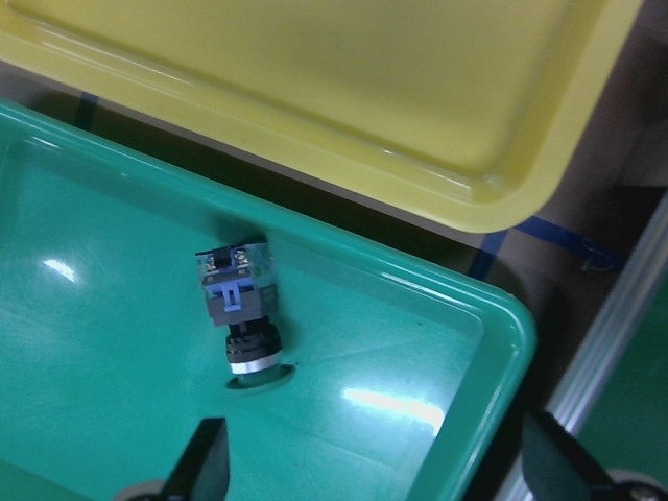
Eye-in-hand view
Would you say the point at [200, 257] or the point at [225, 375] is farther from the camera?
point at [225, 375]

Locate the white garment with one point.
Can't see any white garment

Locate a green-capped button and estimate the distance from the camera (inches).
[241, 312], 10 in

